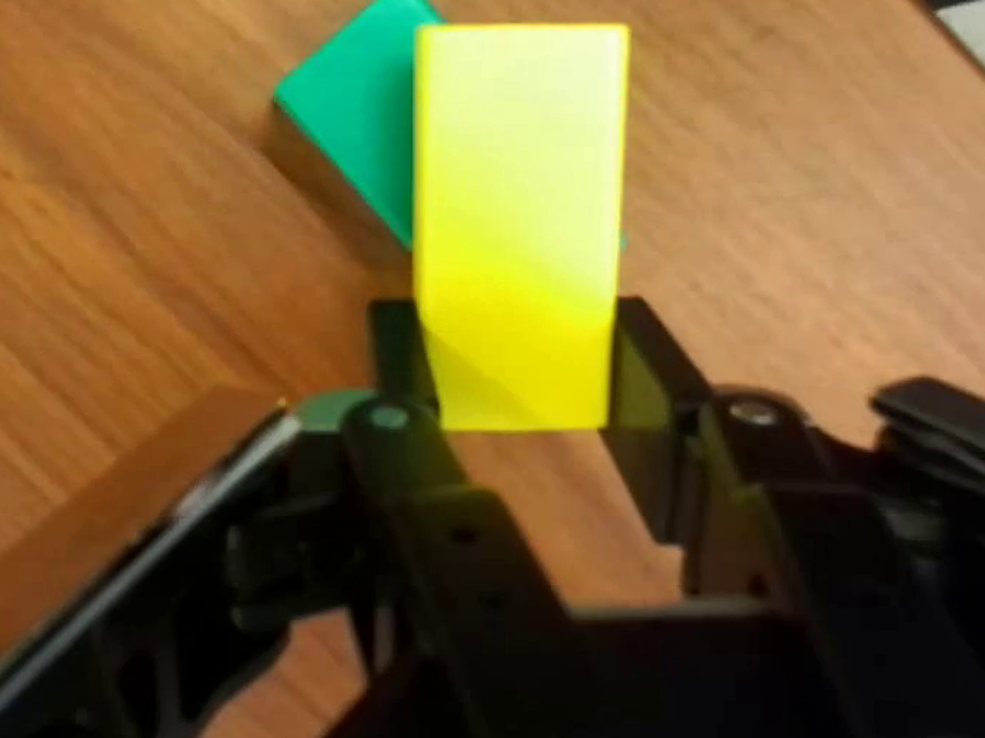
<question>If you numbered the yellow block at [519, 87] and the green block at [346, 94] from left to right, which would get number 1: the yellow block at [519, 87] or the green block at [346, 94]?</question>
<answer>The green block.</answer>
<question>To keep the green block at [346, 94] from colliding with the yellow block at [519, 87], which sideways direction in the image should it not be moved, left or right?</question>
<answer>Right.</answer>
